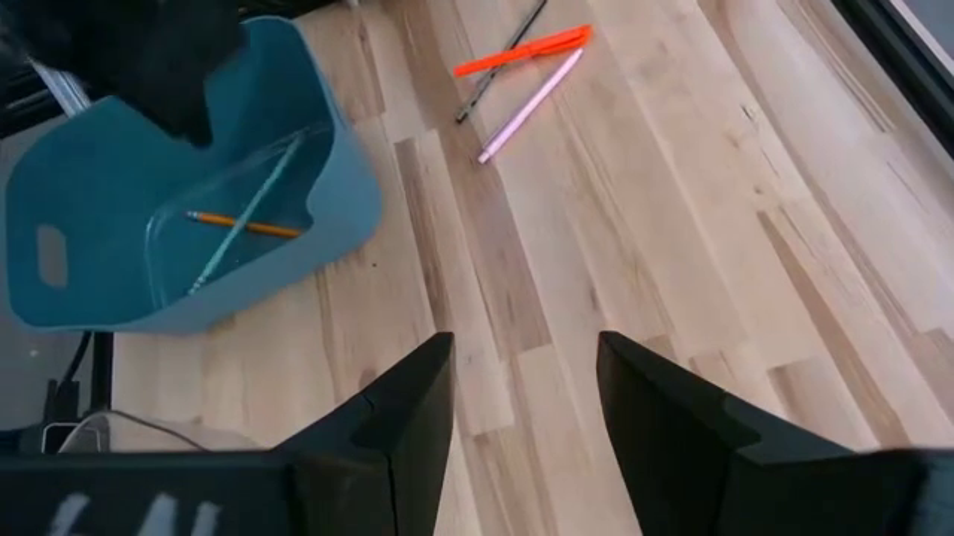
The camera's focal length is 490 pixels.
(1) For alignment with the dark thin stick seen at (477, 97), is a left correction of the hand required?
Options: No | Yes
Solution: Yes
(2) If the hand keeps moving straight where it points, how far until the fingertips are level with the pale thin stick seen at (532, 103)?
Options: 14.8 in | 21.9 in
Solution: 14.8 in
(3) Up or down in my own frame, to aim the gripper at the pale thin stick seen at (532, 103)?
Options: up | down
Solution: up
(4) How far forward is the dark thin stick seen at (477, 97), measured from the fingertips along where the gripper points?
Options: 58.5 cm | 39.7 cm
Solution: 39.7 cm
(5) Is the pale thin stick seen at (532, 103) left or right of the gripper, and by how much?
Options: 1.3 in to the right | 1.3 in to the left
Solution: 1.3 in to the right
